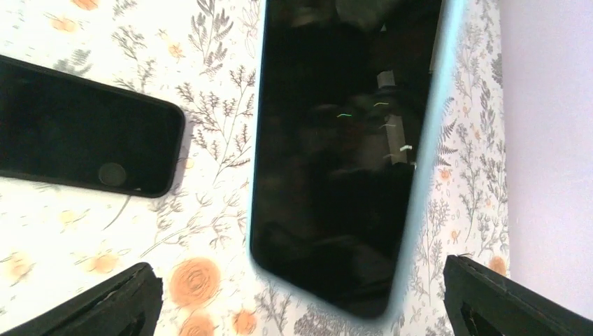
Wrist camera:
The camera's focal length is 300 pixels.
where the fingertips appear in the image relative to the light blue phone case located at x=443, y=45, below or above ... below
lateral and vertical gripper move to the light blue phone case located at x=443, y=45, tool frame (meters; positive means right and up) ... 0.041, 0.067
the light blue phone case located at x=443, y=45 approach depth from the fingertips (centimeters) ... 2.5
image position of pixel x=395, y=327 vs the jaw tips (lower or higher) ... lower
